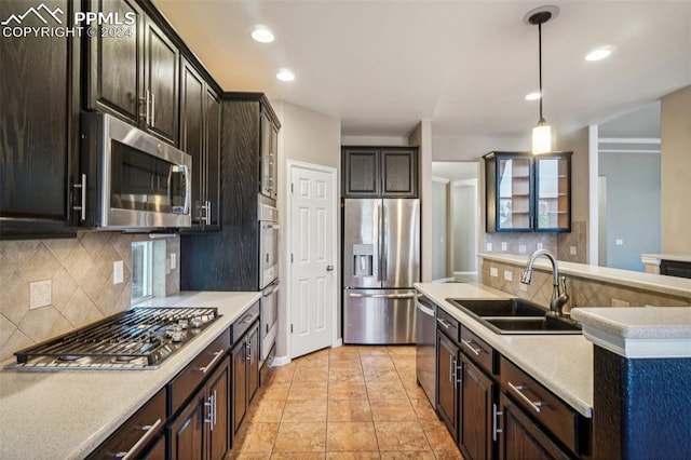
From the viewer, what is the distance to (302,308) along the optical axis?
3719mm

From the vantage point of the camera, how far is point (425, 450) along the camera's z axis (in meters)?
2.16

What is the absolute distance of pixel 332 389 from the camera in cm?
300

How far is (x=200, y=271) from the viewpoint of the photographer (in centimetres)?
273

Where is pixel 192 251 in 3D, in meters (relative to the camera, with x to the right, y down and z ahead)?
(-1.21, 0.17, 2.72)

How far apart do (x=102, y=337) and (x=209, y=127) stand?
1.58 m

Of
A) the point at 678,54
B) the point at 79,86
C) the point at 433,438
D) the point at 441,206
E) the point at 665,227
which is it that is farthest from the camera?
the point at 441,206

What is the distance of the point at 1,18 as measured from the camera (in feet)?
2.93

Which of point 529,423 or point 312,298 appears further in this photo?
point 312,298

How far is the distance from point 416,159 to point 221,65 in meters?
2.48

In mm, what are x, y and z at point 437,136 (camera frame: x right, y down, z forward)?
(1344, -1359, 5012)

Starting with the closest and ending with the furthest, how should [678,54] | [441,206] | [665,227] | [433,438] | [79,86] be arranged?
1. [79,86]
2. [433,438]
3. [678,54]
4. [665,227]
5. [441,206]

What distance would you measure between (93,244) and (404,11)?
2.18 m

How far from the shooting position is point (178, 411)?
1307 mm

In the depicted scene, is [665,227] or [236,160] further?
[665,227]

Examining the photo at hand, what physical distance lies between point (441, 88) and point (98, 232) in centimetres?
300

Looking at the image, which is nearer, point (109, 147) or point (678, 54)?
point (109, 147)

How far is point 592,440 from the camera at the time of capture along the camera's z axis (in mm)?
943

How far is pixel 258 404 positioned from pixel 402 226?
245cm

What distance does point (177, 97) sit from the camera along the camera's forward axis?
1943 mm

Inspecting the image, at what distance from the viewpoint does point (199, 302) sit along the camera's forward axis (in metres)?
2.30

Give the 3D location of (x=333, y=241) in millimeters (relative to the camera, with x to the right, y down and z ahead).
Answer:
(-146, 133, 4035)

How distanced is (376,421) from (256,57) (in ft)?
9.56
